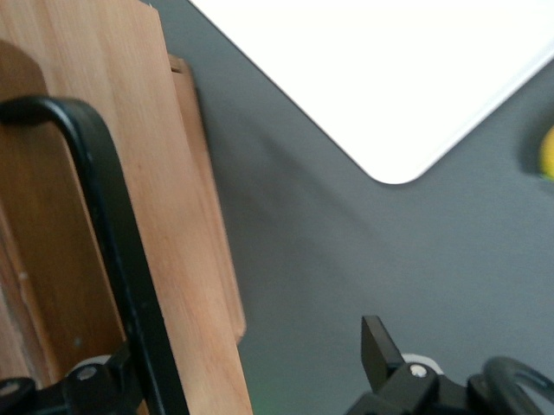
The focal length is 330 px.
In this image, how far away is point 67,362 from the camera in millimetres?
123

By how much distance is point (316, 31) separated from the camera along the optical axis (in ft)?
1.072

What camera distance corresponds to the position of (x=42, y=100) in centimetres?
10.2

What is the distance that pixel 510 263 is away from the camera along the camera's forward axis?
1.068 ft

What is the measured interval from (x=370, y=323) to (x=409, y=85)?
0.856 ft

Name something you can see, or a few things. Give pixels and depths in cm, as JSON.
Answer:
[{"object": "handle", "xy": [113, 251], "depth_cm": 10.4}]

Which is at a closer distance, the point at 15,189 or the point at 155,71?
the point at 15,189

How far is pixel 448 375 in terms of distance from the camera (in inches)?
14.66

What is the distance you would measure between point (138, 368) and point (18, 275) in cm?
5.2

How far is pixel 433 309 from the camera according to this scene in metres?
0.360

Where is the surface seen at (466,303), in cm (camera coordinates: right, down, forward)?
(19.4, 10.1, 34.8)

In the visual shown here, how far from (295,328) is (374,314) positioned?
0.100 metres

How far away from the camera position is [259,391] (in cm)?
46.1

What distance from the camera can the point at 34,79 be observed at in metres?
0.121

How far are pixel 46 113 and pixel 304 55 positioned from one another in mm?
282

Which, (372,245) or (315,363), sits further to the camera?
(315,363)

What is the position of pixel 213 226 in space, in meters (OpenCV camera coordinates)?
(-0.078, 0.022, 0.386)

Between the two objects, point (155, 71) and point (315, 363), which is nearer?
point (155, 71)
